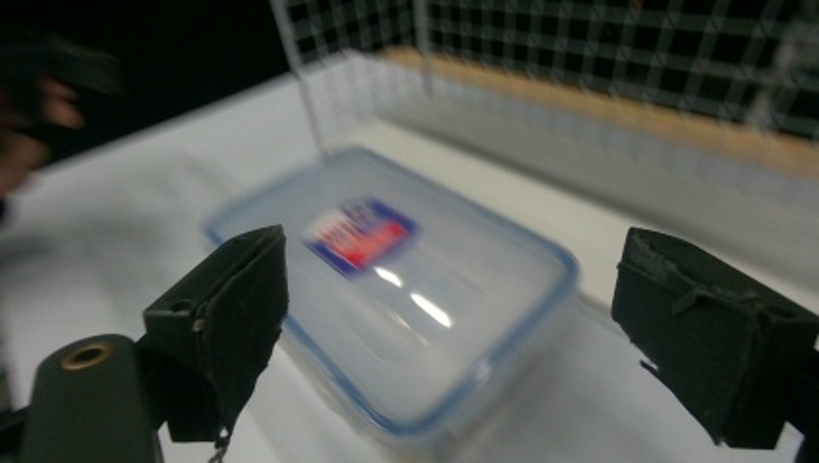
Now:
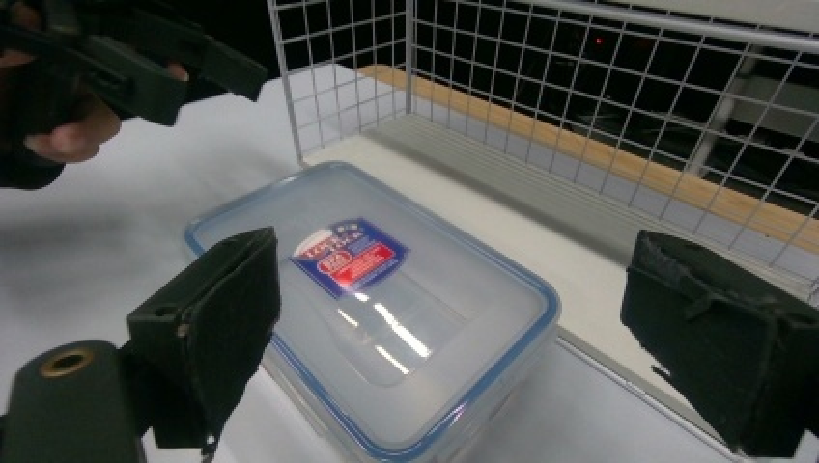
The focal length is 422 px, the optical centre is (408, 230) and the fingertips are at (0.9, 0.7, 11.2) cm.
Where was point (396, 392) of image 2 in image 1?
[410, 367]
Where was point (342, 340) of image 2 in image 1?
[355, 318]
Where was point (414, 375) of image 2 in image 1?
[427, 349]
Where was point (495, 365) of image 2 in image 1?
[511, 335]
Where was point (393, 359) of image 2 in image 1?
[406, 335]
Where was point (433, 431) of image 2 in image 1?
[445, 404]
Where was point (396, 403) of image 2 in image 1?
[409, 378]
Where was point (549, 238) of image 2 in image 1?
[575, 207]
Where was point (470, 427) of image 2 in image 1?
[483, 399]
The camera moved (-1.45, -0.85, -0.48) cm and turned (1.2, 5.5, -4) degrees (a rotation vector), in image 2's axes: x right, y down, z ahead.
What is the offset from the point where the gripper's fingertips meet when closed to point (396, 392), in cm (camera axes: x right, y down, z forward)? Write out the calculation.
Same point in image 1: (410, 367)
Lens distortion: small
Without the rotation = (410, 367) rotated by (-1.2, -5.5, 4) degrees = (359, 376)
Disparity in x = 359 - 396 = -37 px
Pixels from centre = 359 - 408 = -49 px
Depth = (focal length * move right - pixels from centre * move ahead) / disparity = (422 * (-1.45) - (-49) * (-0.48)) / (-37) = (-611.9 - 23.52) / (-37) = -635.42 / (-37) = 17.2 cm
Right of the camera = (x - centre x) * depth / focal length = (396 - 408) * 17.2 / 422 = -0.5 cm
Down from the camera = (y - centre y) * depth / focal length = (392 - 230) * 17.2 / 422 = 6.6 cm
From the fingertips = (right, down, depth) - fingertips = (-0.5, 6.6, 17.2) - (0.9, 0.7, 11.2) = (-1.4, 5.9, 6.0) cm
Between the fingers? no
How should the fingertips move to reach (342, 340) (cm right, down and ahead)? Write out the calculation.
Same point in image 1: (355, 318)
Lens distortion: small
Without the rotation = (355, 318) rotated by (-1.2, -5.5, 4) degrees = (306, 323)
Disparity in x = 306 - 342 = -36 px
Pixels from centre = 306 - 408 = -102 px
Depth = (focal length * move right - pixels from centre * move ahead) / disparity = (422 * (-1.45) - (-102) * (-0.48)) / (-36) = (-611.9 - 48.96) / (-36) = -660.86 / (-36) = 18.4 cm
Right of the camera = (x - centre x) * depth / focal length = (342 - 408) * 18.4 / 422 = -2.9 cm
Down from the camera = (y - centre y) * depth / focal length = (340 - 230) * 18.4 / 422 = 4.8 cm
From the fingertips = (right, down, depth) - fingertips = (-2.9, 4.8, 18.4) - (0.9, 0.7, 11.2) = (-3.8, 4.1, 7.2) cm
Between the fingers? no
